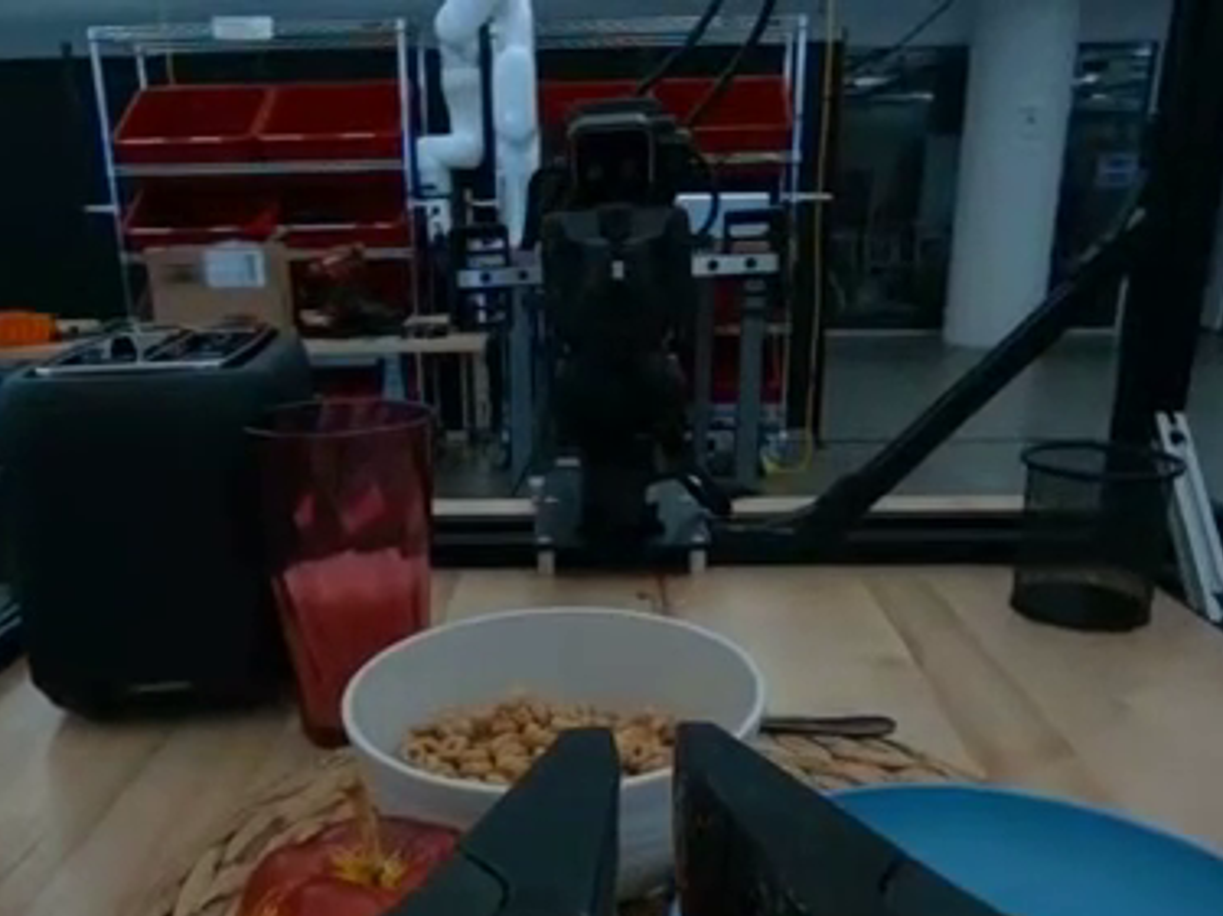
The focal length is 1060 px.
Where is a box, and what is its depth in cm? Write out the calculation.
Location: (220, 281)
Edge pixels: (151, 285), (288, 285)
Size in pixels = 288 - 151 = 137 px
Real size ≈ 36.4 cm
Depth = focal length · real size / size in pixels = 1060 · 36.4 / 137 = 281.6 cm
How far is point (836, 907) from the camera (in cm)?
6.8
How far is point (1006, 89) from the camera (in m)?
5.156
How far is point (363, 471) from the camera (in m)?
0.488
